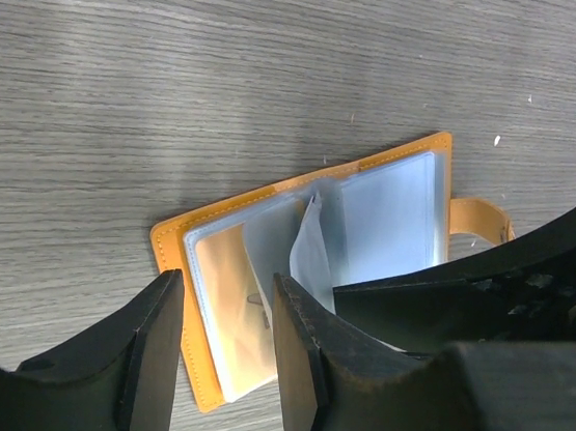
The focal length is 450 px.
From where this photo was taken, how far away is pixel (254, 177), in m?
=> roughly 0.194 metres
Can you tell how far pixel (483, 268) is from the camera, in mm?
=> roughly 170 millimetres
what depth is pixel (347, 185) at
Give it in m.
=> roughly 0.209 metres
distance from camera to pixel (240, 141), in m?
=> roughly 0.185 metres
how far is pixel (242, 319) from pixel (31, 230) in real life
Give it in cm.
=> roughly 9.8 centimetres
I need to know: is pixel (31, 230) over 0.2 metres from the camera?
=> no
